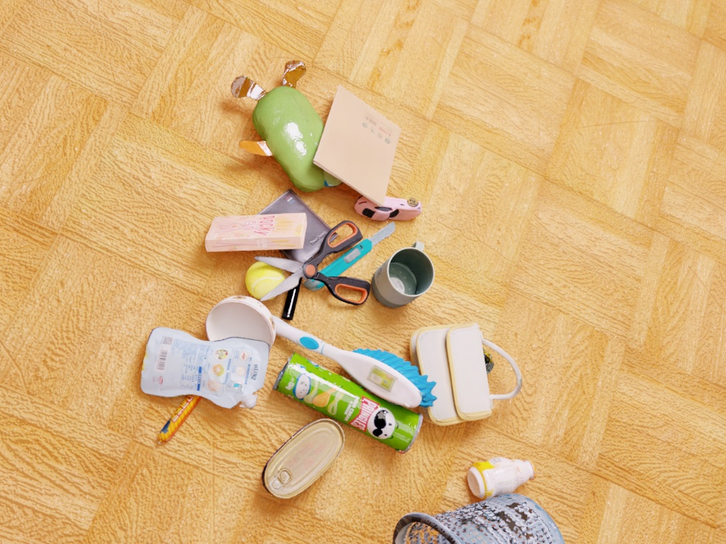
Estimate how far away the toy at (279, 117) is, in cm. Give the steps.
Edge pixels: (289, 61), (328, 187)
True span: about 23.2 cm
Span in the image = sqrt((328 - 289)^2 + (187 - 61)^2) = 132 px
Focal length: about 690 px
Depth = focal length * true span / span in the image = 690 * 23.2 / 132 = 121.3 cm
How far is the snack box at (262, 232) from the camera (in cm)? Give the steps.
Edge pixels: (206, 234), (306, 230)
True span: about 16.3 cm
Span in the image = sqrt((306 - 206)^2 + (234 - 230)^2) = 100 px
Depth = focal length * true span / span in the image = 690 * 16.3 / 100 = 112.5 cm
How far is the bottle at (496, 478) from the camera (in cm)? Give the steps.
Edge pixels: (467, 483), (533, 468)
True span: about 11.1 cm
Span in the image = sqrt((533 - 467)^2 + (483 - 468)^2) = 68 px
Depth = focal length * true span / span in the image = 690 * 11.1 / 68 = 112.6 cm
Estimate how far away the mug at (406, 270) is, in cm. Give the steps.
Edge pixels: (374, 296), (430, 259)
True span: about 11.5 cm
Span in the image = sqrt((430 - 374)^2 + (296 - 259)^2) = 67 px
Depth = focal length * true span / span in the image = 690 * 11.5 / 67 = 118.4 cm
